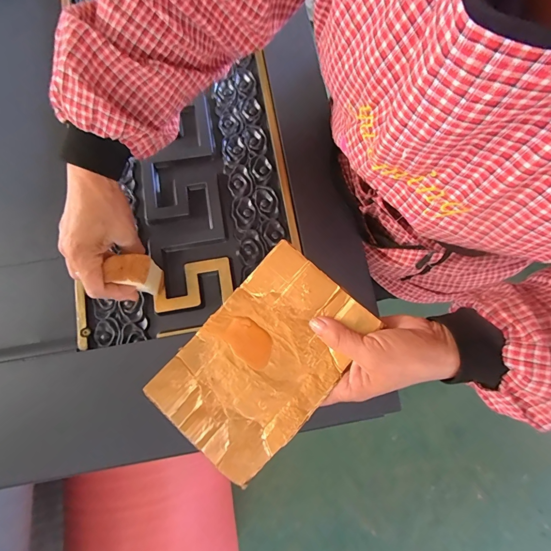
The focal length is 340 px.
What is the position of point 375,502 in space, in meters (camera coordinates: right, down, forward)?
(0.336, 0.759, 1.121)

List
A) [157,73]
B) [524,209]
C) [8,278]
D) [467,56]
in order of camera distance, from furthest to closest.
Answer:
1. [8,278]
2. [157,73]
3. [524,209]
4. [467,56]

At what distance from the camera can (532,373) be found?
228 millimetres

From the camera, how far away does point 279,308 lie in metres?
0.287

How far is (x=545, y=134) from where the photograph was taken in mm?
170

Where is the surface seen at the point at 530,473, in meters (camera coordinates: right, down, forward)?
(0.798, 0.620, 1.048)

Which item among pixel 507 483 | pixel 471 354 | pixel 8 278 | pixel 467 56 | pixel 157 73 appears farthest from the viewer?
pixel 507 483

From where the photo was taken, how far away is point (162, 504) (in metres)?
0.803

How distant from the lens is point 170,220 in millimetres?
415

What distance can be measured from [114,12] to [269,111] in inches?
8.46

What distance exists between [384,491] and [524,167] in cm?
125.0

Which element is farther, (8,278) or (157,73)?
(8,278)

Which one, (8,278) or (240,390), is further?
(8,278)

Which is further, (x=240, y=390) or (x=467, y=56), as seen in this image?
(x=240, y=390)

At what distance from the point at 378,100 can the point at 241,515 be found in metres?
1.231

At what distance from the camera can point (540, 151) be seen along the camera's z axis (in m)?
0.176

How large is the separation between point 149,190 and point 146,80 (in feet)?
0.528

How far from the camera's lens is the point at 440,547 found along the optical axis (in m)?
1.029

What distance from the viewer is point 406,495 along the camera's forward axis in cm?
111.7

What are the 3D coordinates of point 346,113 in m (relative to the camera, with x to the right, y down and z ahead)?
(0.057, -0.131, 0.271)

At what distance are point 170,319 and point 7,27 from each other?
1.670 ft

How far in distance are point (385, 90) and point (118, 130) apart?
21.0 centimetres

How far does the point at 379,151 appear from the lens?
22.8cm
